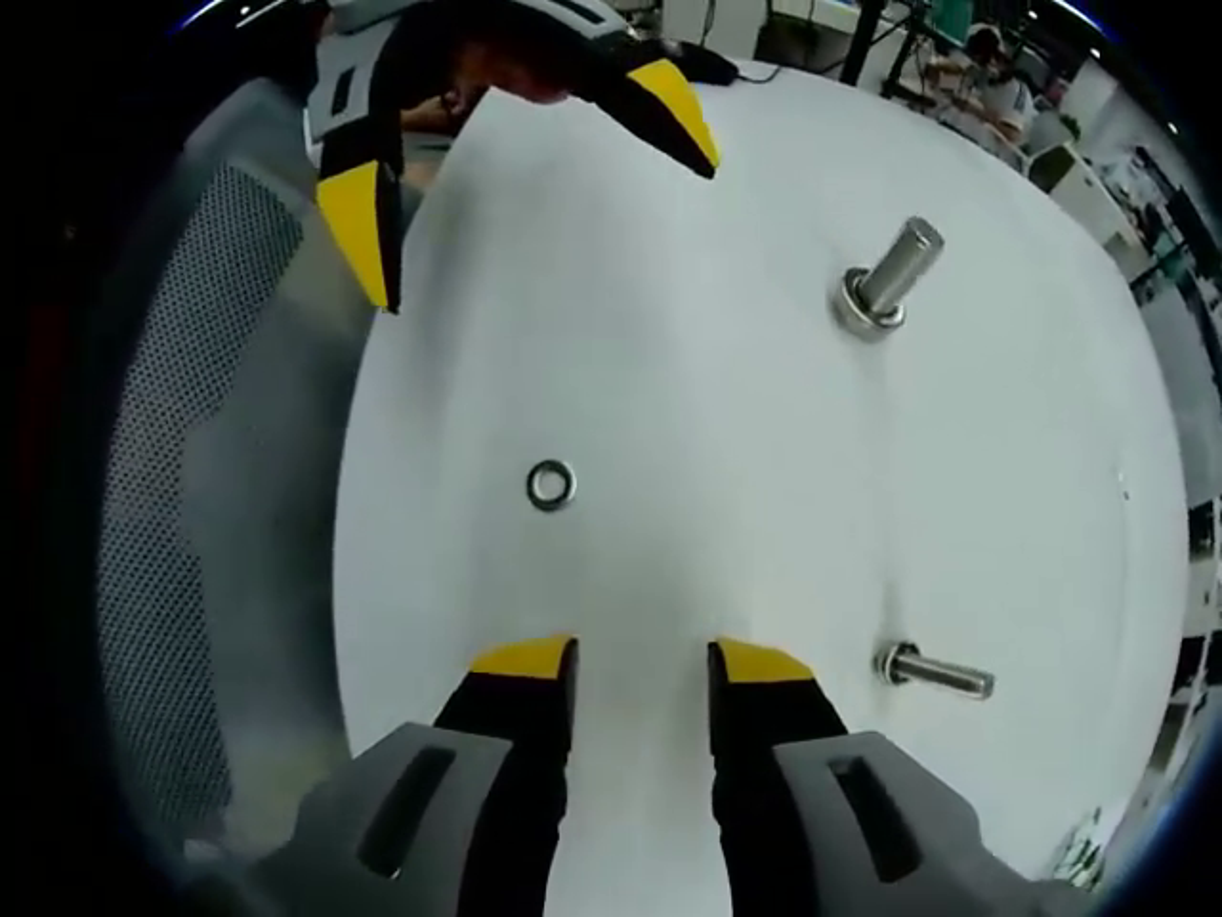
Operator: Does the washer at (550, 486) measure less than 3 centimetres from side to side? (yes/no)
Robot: yes
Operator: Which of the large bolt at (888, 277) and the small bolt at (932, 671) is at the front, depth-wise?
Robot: The small bolt sits closer.
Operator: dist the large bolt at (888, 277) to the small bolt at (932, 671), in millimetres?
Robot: It's about 155 millimetres.
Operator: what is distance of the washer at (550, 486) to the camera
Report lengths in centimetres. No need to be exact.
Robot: Roughly 15 centimetres.
